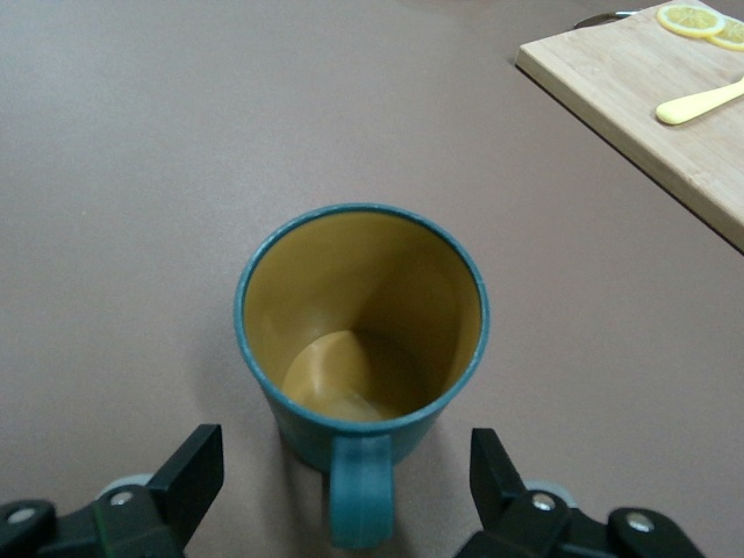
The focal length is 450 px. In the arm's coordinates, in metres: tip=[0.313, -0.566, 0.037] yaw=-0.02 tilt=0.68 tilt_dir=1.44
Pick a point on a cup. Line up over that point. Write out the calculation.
Cup: at (363, 302)
Going straight down, the gripper lands at: (347, 454)
Gap right in the picture ≈ 0.006 m
Gap up in the picture ≈ 0.077 m
Picture right, in the arm's axes = (cos(yaw), sin(yaw)) = (cos(-0.02), sin(-0.02)) = (1.000, -0.020)
Picture up, in the arm's axes = (-sin(yaw), cos(yaw)) = (0.020, 1.000)
Move = gap right × picture right + gap up × picture up = 0.006 × (1.000, -0.020) + 0.077 × (0.020, 1.000) = (0.008, 0.077) m
New position = tip + move = (0.313, -0.566) + (0.008, 0.077) = (0.321, -0.489) m
Length of the move = √(0.008² + 0.077²) = 0.077 m
Lined up before the move (within 0.02 m)? 0.077 ≥ 0.02, so no
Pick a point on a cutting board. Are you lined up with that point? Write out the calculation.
Cutting board: at (610, 72)
Going straight down, the gripper lands at: (347, 454)
Gap right in the picture ≈ 0.216 m
Gap up in the picture ≈ 0.314 m
Picture right, in the arm's axes = (cos(yaw), sin(yaw)) = (cos(-0.02), sin(-0.02)) = (1.000, -0.020)
Picture up, in the arm's axes = (-sin(yaw), cos(yaw)) = (0.020, 1.000)
Move = gap right × picture right + gap up × picture up = 0.216 × (1.000, -0.020) + 0.314 × (0.020, 1.000) = (0.222, 0.310) m
New position = tip + move = (0.313, -0.566) + (0.222, 0.310) = (0.535, -0.256) m
Length of the move = √(0.222² + 0.310²) = 0.381 m
Lined up (within 0.02 m)? 0.381 ≥ 0.02, so no
